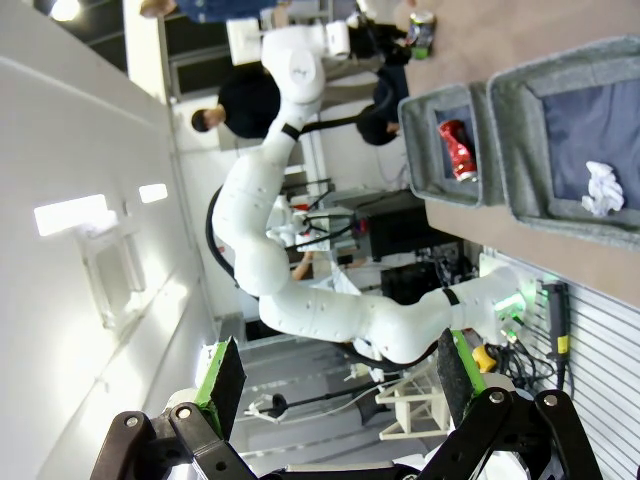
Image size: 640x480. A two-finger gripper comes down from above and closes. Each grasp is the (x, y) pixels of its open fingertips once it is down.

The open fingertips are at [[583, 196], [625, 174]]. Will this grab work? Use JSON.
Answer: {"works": true}

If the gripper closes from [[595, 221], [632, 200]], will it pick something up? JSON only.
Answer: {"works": false, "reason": "slips"}

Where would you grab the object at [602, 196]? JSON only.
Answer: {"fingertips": [[584, 192], [622, 169]]}

